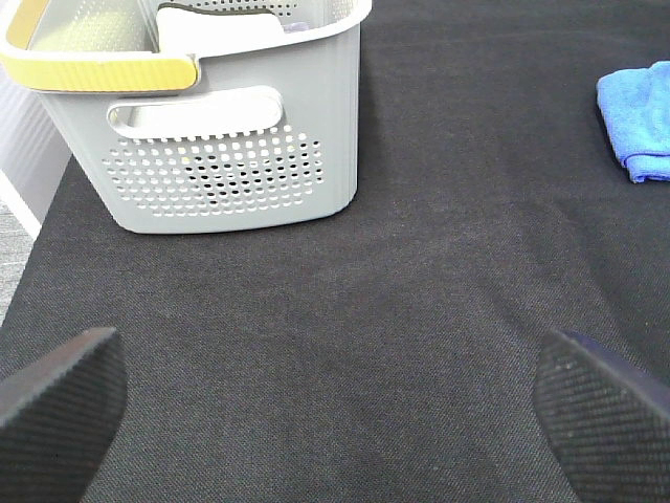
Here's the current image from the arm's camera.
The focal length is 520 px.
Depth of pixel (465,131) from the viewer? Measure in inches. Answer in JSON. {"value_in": 21.5}
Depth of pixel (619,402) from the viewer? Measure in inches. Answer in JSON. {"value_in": 3.6}
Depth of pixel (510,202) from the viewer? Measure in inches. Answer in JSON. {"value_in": 18.8}
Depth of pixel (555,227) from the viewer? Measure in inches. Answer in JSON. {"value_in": 17.9}
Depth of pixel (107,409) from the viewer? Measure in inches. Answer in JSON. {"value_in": 4.3}
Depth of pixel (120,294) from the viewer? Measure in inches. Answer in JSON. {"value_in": 17.4}
